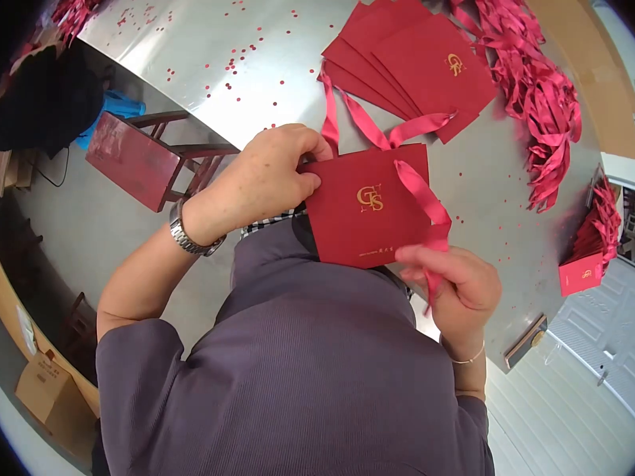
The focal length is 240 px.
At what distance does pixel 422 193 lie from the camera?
0.739 feet

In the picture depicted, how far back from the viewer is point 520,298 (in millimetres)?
363

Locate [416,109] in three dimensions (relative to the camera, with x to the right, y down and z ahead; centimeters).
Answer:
(11.0, -14.9, 23.3)

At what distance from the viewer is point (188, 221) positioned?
0.175 m

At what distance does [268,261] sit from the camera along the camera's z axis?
1.072 ft

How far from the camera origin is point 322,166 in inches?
9.75

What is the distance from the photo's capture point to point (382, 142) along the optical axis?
0.801ft

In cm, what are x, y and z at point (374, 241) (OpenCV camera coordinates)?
(6.6, 0.4, 28.1)

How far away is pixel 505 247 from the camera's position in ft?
1.054

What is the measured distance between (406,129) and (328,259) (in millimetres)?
175

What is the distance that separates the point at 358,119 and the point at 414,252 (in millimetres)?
162

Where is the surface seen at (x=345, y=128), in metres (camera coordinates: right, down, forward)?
(0.030, -0.124, 0.253)

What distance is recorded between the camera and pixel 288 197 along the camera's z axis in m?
0.193

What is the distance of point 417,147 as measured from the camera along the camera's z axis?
228 mm
